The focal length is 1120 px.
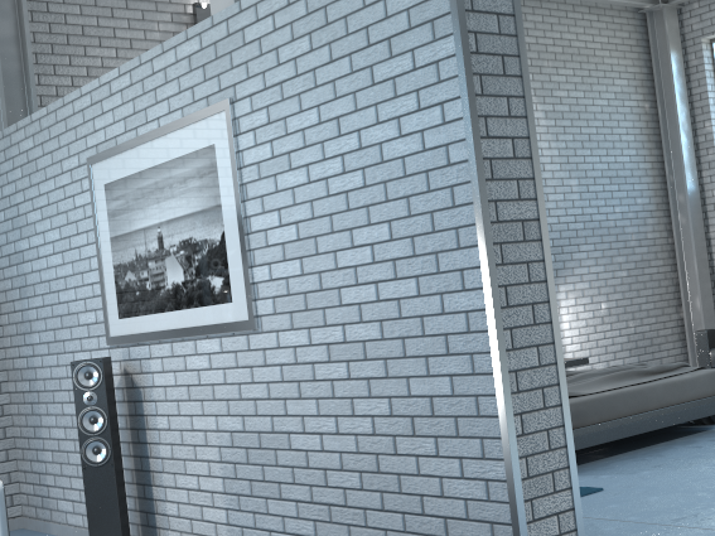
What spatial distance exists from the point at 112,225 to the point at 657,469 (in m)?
3.41

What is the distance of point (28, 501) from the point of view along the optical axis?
23.4 ft

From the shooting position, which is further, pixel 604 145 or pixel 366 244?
pixel 604 145

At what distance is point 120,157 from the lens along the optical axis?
5.74 metres

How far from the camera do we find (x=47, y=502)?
688 cm

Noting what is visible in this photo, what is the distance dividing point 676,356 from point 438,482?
26.4 feet

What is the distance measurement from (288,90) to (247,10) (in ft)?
1.48

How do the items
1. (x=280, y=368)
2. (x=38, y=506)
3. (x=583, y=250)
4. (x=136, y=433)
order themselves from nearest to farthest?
1. (x=280, y=368)
2. (x=136, y=433)
3. (x=38, y=506)
4. (x=583, y=250)

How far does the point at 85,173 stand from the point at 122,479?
1.66 m

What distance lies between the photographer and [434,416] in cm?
397

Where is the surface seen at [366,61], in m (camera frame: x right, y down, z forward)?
(0.03, -0.76, 4.13)

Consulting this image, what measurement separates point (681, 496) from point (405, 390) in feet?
7.44

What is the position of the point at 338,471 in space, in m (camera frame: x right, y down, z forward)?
(-0.07, 0.81, 4.45)

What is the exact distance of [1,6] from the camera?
7259 millimetres

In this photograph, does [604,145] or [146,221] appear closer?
[146,221]

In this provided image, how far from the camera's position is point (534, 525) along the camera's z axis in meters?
3.71

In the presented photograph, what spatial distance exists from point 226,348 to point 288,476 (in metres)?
0.68

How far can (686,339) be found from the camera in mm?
11436

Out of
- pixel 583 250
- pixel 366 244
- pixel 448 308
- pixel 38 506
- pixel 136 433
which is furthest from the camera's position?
pixel 583 250

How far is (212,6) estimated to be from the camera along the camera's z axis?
502 centimetres

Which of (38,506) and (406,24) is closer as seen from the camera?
(406,24)

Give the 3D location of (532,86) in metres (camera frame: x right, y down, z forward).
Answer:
(1.66, -1.71, 10.52)

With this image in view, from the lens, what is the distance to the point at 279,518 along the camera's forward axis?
482 centimetres
